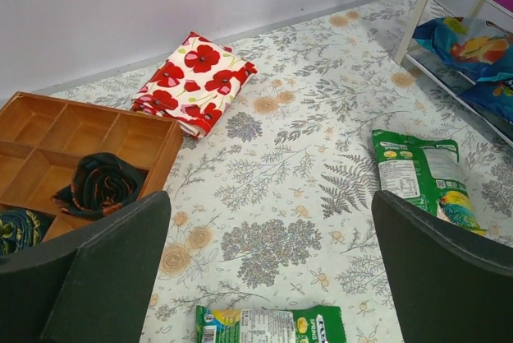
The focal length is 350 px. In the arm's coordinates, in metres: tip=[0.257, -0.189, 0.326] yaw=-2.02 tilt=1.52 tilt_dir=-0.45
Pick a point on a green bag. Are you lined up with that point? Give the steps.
Green bag: pixel (311, 326)
Spot straight below the gripper: (262, 328)
Error right in the picture ≈ 0.053 m
Error up in the picture ≈ 0.005 m
Picture right, in the arm's axes = (cos(yaw), sin(yaw)) = (cos(-2.02), sin(-2.02)) = (-0.434, -0.901)
Picture up, in the arm's axes = (-sin(yaw), cos(yaw)) = (0.901, -0.434)
Move = error right × picture right + error up × picture up = 0.053 × (-0.434, -0.901) + 0.005 × (0.901, -0.434) = (-0.018, -0.050) m
Target = tip + move = (0.257, -0.189) + (-0.018, -0.050) = (0.239, -0.239) m
Distance to move = √((-0.018)² + (-0.050)²) = 0.053 m
Lined up (within 0.02 m)? 0.053 ≥ 0.02, so no
